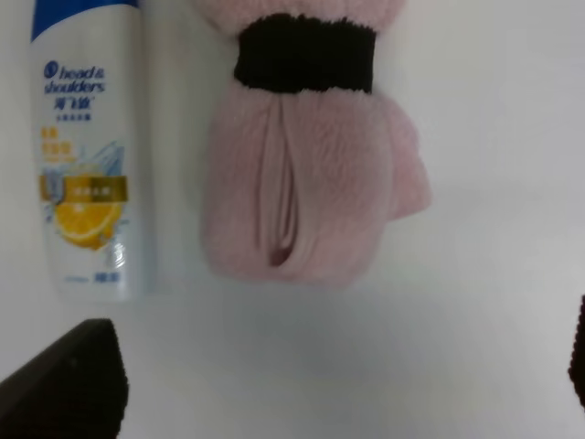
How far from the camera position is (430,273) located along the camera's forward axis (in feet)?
0.981

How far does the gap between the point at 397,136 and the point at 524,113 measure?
7.4 centimetres

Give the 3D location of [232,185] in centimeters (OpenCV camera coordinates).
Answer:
(-2.7, -1.5, 24.1)

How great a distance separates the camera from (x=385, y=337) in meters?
0.306

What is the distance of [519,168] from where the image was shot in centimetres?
28.7

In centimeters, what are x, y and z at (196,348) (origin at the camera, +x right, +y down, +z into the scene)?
(-5.6, 7.3, 31.8)

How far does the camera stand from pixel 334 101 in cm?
23.3

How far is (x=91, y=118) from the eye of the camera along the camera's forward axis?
0.276 meters

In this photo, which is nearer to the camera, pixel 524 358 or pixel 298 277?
pixel 298 277

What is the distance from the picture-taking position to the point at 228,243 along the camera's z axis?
243 mm

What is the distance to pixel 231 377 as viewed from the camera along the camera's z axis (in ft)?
1.042

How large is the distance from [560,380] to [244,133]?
0.213 m

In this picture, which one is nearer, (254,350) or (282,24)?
(282,24)

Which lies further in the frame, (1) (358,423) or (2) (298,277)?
(1) (358,423)

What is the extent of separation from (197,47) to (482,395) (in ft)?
0.793

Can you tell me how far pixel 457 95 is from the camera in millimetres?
286

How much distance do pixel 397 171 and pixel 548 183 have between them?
9.0 centimetres

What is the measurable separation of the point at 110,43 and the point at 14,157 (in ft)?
0.300

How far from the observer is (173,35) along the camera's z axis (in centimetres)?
29.7

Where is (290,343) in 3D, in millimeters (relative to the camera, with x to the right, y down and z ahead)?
(-3, 69, 312)
